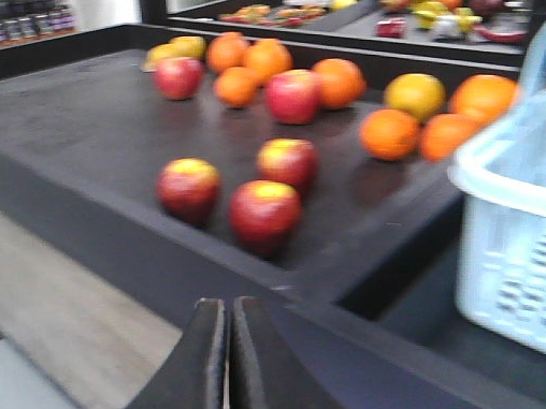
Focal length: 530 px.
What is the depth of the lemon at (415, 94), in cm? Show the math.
Real size ≈ 8.6 cm
Edges: (391, 83), (440, 105)
Size in pixels = √((440 - 391)² + (105 - 83)²) = 54 px
Depth = focal length · real size / size in pixels = 530 · 8.6 / 54 = 84.4 cm
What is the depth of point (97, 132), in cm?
97.6
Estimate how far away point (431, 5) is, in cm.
149.9
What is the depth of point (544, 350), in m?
0.423
